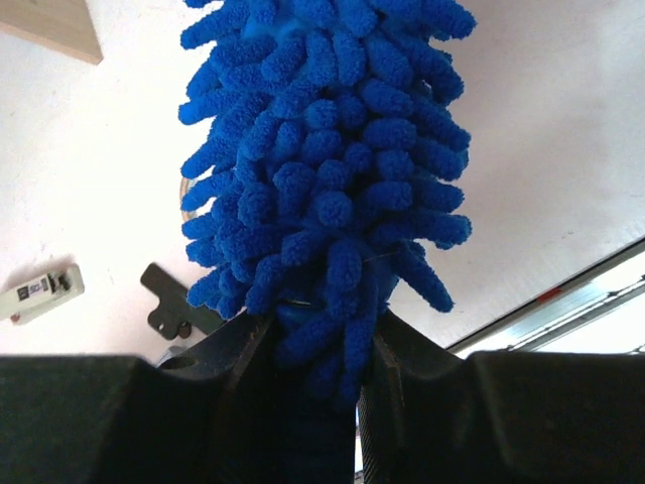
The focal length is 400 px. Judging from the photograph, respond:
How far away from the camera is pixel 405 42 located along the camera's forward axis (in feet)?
0.344

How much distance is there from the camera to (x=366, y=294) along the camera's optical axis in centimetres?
10.5

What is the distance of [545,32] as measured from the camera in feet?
0.708

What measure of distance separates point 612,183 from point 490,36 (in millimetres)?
106

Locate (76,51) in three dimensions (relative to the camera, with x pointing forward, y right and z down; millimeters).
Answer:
(371, -234, -179)

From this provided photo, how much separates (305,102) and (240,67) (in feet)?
0.067

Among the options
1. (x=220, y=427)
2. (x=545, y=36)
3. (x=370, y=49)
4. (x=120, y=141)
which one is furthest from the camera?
(x=120, y=141)

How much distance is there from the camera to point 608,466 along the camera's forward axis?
2.9 cm

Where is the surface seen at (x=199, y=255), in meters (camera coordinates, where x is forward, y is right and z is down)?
(0.121, -0.038, 0.004)

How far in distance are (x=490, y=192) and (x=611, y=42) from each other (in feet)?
0.309

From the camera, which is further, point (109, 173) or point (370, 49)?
point (109, 173)

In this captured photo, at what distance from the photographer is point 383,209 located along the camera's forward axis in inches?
4.05

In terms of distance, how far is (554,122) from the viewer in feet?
0.710

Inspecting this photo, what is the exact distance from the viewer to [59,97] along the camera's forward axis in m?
0.427

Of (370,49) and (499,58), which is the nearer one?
(370,49)

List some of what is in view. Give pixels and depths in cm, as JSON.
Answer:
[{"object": "duster", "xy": [323, 171], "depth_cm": 9.9}]

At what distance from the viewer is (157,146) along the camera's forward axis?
0.361 meters

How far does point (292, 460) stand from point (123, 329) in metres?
0.353
